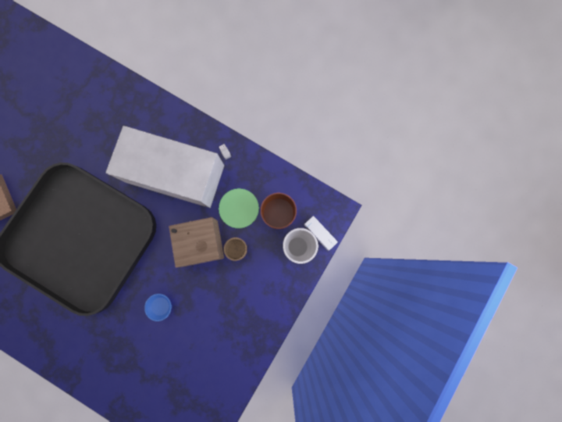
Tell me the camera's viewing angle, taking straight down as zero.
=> ~7 degrees.
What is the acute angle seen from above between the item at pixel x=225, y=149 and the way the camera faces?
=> ~33 degrees.
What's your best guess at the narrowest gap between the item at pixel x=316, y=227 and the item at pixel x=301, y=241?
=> ~0.7 in.
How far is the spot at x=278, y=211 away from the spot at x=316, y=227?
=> ~3.8 in.
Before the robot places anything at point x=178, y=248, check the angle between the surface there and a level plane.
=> ~0 degrees.
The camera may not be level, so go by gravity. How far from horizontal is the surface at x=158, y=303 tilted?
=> ~1 degree.
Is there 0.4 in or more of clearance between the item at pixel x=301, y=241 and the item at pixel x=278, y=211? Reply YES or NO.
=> YES.
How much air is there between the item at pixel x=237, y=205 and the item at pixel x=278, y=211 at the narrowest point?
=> ~0.4 in.
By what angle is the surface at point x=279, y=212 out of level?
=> ~0 degrees.
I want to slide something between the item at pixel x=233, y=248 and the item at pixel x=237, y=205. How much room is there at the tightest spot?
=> ~1.0 in.
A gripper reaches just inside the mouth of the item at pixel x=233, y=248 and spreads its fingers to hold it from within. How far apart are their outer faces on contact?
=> ~1.8 in.
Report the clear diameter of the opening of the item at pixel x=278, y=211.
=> ~2.9 in.
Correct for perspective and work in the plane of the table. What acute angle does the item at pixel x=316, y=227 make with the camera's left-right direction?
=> ~47 degrees.
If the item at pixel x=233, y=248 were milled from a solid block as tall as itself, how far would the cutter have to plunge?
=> ~1.0 in.
